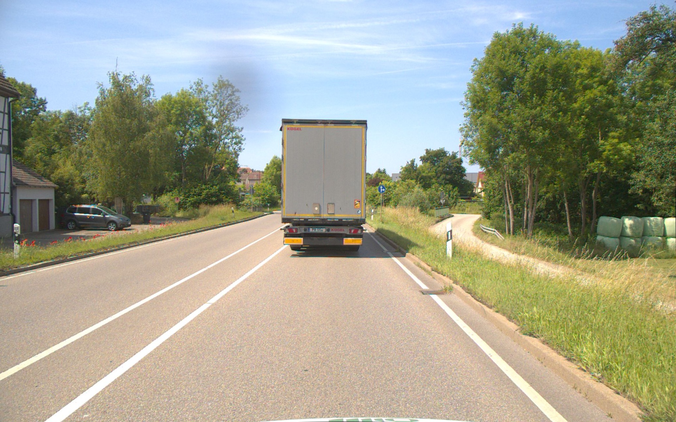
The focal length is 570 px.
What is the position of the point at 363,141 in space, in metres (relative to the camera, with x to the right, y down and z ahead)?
(0.59, -1.79, 16.26)

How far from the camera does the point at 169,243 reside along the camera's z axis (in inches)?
917

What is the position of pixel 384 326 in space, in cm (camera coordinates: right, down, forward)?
(53, 147, 735)

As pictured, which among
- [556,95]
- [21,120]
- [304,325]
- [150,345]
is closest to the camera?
[150,345]

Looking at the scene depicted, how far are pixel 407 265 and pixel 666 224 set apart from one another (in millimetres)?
30487

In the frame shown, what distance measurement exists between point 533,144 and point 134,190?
33.7 meters

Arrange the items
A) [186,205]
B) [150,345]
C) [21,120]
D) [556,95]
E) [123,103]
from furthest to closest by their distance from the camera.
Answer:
[186,205] > [123,103] > [21,120] > [556,95] > [150,345]

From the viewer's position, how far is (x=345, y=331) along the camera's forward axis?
279 inches

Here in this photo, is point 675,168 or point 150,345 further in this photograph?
point 675,168

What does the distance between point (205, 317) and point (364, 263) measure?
855cm

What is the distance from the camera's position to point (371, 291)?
1049 centimetres

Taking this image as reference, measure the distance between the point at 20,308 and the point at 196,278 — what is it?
3992 mm

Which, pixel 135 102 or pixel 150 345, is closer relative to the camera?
pixel 150 345

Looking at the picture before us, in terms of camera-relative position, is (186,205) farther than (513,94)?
Yes

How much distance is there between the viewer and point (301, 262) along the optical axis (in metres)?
16.1

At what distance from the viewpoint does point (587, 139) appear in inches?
1544

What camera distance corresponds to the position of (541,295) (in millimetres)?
7907

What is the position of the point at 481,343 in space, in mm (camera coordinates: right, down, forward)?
(1582, 1491, 6523)

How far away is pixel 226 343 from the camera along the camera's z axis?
21.5 feet

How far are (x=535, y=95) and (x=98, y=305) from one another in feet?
103

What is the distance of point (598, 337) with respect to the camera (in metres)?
5.55

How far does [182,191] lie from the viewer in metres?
64.7

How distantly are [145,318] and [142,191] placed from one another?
45.1 m
